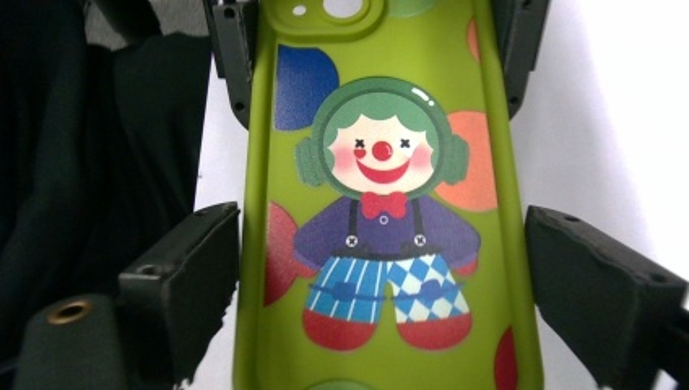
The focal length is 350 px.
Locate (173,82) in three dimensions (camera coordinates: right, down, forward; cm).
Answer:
(-13.6, -9.1, 28.0)

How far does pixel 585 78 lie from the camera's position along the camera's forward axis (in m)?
0.189

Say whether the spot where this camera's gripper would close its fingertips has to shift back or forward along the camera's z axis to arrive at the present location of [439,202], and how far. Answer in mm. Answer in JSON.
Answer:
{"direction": "back", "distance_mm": 30}

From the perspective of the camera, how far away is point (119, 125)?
271mm

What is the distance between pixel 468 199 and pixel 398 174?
0.017 m

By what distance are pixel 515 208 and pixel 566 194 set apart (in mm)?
114

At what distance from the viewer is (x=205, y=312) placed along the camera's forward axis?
6.7 cm

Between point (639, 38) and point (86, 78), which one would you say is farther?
point (86, 78)

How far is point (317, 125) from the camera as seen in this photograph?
88 millimetres

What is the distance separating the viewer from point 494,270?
78 millimetres

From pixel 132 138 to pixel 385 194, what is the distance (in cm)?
25.6

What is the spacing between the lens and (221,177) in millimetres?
189

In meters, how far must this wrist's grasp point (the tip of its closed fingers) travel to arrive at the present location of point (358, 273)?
0.036

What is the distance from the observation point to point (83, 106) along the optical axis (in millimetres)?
251

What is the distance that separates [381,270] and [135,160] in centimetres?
25.5

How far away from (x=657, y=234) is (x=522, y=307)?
0.139m

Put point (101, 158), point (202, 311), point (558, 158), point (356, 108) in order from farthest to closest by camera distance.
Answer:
1. point (101, 158)
2. point (558, 158)
3. point (356, 108)
4. point (202, 311)

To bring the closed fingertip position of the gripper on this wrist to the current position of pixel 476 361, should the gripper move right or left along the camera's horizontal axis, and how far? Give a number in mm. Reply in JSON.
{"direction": "right", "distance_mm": 19}

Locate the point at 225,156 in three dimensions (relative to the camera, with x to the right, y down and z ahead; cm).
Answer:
(-6.5, -2.1, 19.2)

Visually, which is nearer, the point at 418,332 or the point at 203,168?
the point at 418,332

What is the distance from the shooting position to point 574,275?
2.59 inches

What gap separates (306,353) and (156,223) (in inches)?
9.10

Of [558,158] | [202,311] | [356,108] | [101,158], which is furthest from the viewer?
[101,158]

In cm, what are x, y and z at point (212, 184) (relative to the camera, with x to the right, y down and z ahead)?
(-7.0, -0.6, 18.9)

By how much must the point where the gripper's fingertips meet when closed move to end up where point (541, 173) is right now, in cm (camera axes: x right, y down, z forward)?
(9.0, -2.0, 6.3)

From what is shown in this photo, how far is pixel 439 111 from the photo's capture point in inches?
3.49
